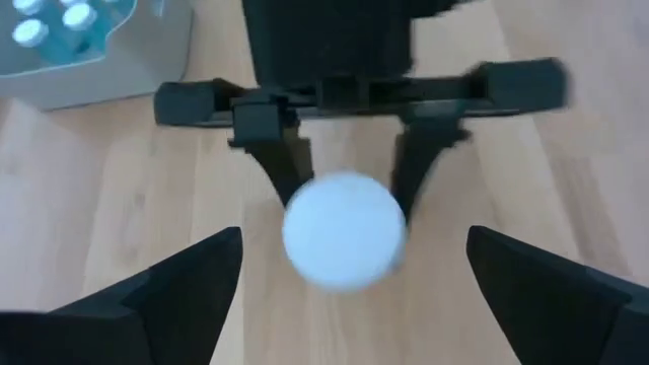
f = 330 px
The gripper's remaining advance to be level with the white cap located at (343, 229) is 0.5 inches.
